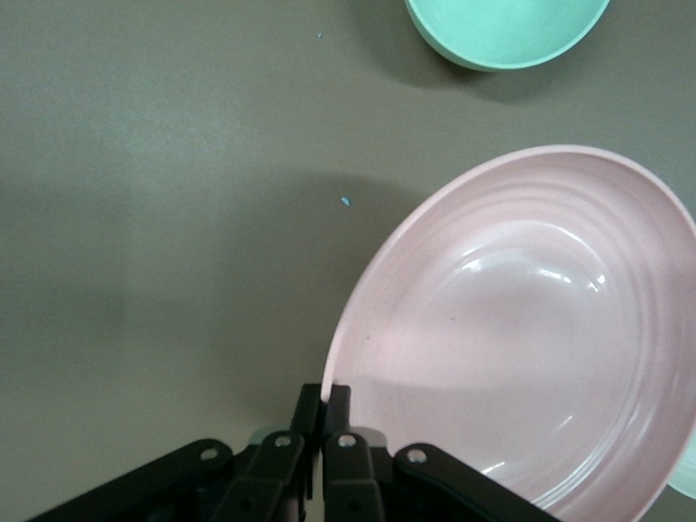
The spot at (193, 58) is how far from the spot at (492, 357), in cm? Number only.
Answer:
28.1
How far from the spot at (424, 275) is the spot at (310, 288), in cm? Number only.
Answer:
16.7
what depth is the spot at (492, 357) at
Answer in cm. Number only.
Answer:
19.1
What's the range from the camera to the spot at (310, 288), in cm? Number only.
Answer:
32.8
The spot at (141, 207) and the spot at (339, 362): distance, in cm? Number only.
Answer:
23.0
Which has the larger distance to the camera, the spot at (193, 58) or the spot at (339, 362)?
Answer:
spot at (193, 58)
